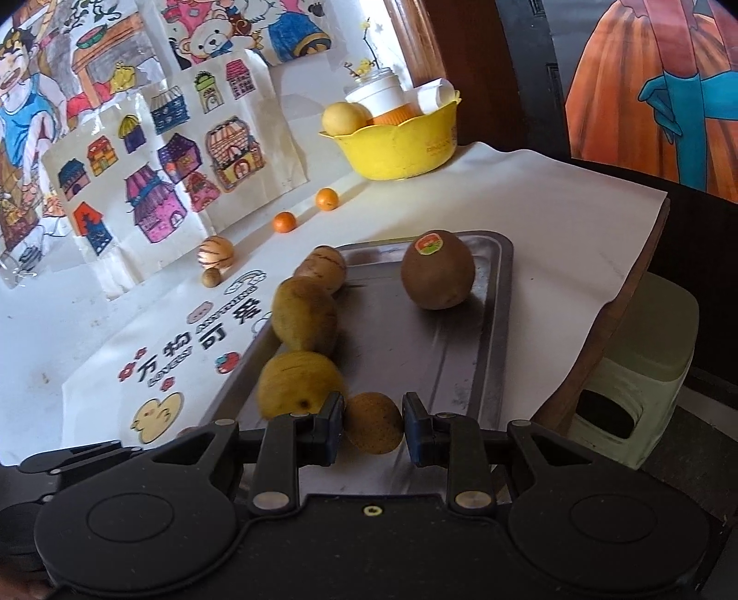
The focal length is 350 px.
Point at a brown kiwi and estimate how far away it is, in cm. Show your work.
Pixel: (437, 272)
Opposite edges: (429, 231), (445, 308)
Span in the image = √((445 − 429)² + (308 − 231)²) = 79 px
True span ≈ 5.6 cm
Distance = focal length × true span / span in the image = 350 × 5.6 / 79 = 24.8 cm
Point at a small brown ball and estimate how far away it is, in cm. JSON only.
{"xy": [372, 419], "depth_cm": 13.1}
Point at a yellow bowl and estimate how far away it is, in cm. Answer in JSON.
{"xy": [416, 147], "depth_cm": 41.7}
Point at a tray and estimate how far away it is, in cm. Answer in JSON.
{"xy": [393, 349], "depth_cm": 24.4}
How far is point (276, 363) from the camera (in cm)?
19.1
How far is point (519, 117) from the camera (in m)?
0.591
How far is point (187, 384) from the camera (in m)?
0.293
